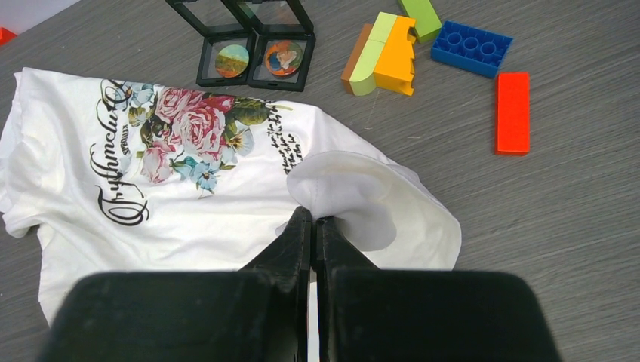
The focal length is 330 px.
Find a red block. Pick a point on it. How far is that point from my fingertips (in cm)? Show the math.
Where the fingertips would meet: at (315, 219), depth ≈ 14.9 cm
Red block: at (513, 112), depth ≈ 28.8 cm
Ahead = object depth - fingertip depth = 28.8 - 14.9 = 13.9 cm
Right of the fingertips ≈ 17.4 cm
Down from the fingertips ≈ -7.9 cm
Total distance = √(ahead² + right² + down²) = √(13.9² + 17.4² + (-7.9)²) = 23.6 cm
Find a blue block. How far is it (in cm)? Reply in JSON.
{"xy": [471, 47], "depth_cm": 31.0}
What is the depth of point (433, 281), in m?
0.034
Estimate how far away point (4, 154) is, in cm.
48.6
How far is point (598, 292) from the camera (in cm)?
25.6
